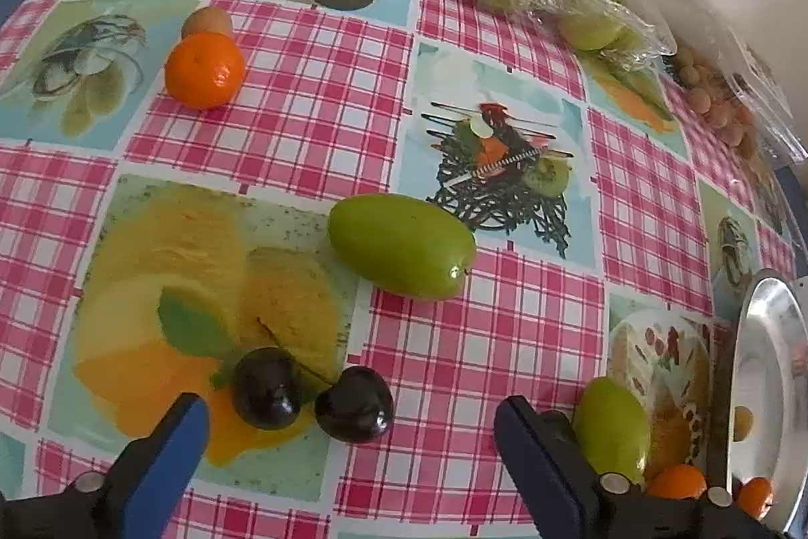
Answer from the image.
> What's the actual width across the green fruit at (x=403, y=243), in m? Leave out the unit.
0.034
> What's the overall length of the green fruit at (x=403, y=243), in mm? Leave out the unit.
53
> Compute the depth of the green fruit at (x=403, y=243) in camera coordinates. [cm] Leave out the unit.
13.9
